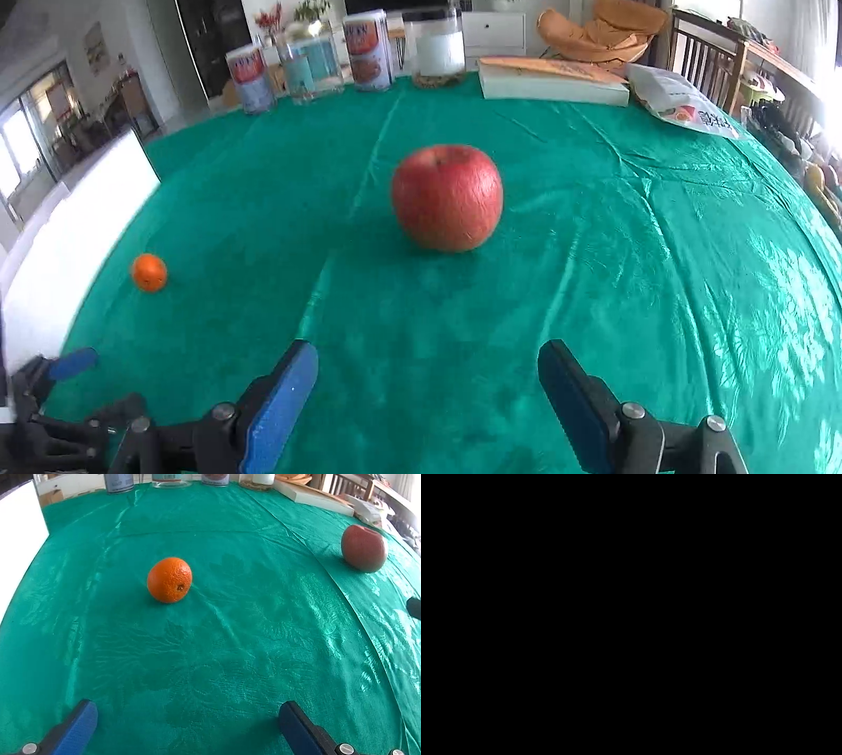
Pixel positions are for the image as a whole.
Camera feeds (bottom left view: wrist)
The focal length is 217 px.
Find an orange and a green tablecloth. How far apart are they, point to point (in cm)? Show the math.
Orange: at (169, 580), depth ≈ 14.0 cm
Green tablecloth: at (225, 654), depth ≈ 13.4 cm
Offset in the image plane ≈ 6.1 cm
Depth offset = 14.0 − 13.4 = 0.6 cm
Straight-line distance = √(offset in the image plane² + depth offset²) = √(6.1² + 0.6²) = 6.1 cm
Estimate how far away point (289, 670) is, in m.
0.13
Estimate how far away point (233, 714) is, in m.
0.11
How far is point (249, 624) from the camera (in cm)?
14.8
